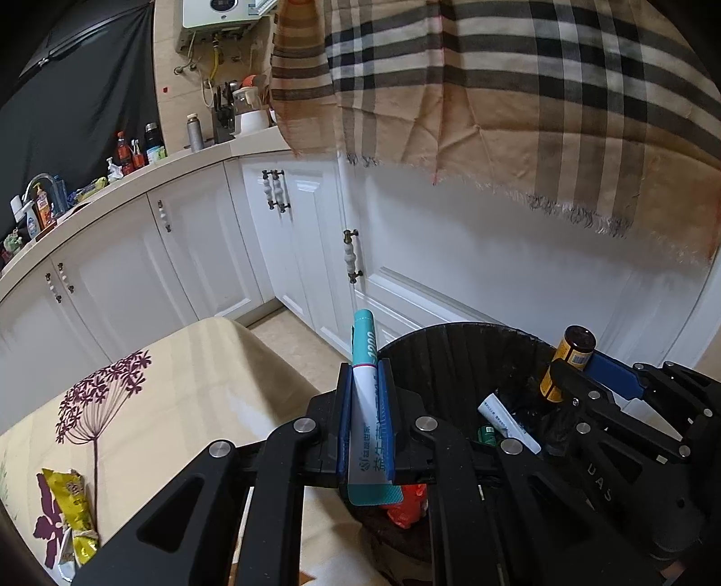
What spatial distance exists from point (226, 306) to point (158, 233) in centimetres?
43.7

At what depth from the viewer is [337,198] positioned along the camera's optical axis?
0.529m

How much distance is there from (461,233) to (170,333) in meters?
1.097

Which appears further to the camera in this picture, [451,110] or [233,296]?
[233,296]

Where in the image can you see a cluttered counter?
(90, 189)

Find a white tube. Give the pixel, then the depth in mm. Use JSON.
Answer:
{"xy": [509, 417], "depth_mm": 297}

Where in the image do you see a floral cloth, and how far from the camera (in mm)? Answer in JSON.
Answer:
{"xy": [180, 383], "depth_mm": 189}

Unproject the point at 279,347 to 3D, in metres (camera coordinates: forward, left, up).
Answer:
(1.089, 0.349, -0.183)

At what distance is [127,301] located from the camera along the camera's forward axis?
732 mm

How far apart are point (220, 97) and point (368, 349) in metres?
1.403

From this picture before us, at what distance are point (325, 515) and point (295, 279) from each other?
2.798 feet

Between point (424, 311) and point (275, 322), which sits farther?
point (275, 322)

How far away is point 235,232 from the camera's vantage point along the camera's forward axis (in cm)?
95.5

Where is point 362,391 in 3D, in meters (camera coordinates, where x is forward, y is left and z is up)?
(0.101, 0.001, -0.034)

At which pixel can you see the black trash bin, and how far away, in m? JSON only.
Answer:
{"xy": [455, 343], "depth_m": 0.332}

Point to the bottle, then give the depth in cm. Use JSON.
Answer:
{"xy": [570, 361], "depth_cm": 13.3}

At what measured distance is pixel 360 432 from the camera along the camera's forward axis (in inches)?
3.45

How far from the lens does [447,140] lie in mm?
235

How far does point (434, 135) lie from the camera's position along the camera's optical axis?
241 mm

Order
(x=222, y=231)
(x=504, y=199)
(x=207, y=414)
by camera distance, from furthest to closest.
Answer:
(x=222, y=231) → (x=504, y=199) → (x=207, y=414)

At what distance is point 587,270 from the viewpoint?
237 millimetres

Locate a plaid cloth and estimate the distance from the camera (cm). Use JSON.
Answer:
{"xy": [496, 90], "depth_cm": 17.6}

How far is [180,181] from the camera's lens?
2.350ft
